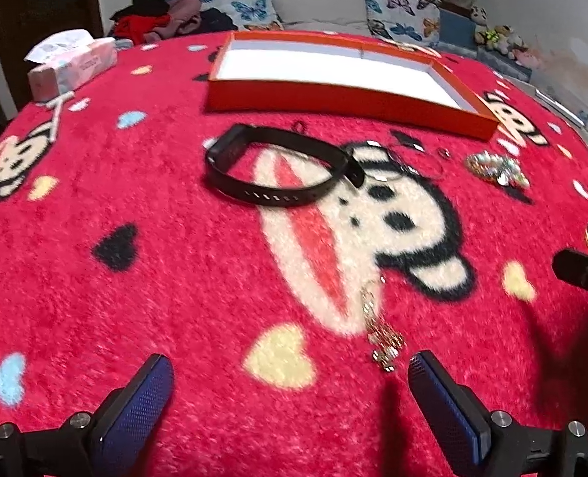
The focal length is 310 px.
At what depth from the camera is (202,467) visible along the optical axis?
0.095 metres

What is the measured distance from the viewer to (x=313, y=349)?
0.132 m

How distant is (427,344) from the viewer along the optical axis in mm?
135

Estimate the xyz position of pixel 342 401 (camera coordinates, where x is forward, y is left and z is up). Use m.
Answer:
(0.117, -0.021, -0.070)

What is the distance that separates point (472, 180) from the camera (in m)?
0.226

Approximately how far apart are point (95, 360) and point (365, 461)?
13.3cm

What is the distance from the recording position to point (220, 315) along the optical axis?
139 millimetres

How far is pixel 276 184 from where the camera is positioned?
7.78 inches

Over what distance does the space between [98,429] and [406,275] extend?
0.156m

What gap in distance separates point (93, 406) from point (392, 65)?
0.500 m

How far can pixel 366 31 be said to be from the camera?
1.605 metres

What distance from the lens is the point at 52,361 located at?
0.113 meters

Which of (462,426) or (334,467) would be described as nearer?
(462,426)

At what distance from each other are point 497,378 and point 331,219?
0.434 feet

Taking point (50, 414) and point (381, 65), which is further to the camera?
point (381, 65)

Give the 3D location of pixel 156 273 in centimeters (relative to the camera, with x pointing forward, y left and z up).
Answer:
(15.0, 7.2, -1.8)

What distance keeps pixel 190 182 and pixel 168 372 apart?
127 mm

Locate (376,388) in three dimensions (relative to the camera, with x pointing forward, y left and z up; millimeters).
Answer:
(121, -37, -66)

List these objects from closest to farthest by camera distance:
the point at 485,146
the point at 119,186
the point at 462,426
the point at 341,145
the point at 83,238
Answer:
the point at 462,426, the point at 83,238, the point at 119,186, the point at 341,145, the point at 485,146

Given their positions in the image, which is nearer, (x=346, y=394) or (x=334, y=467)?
(x=334, y=467)

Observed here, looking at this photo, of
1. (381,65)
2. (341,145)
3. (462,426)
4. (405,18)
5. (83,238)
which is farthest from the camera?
(405,18)

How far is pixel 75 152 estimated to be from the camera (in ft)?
0.727

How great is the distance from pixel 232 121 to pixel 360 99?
115mm
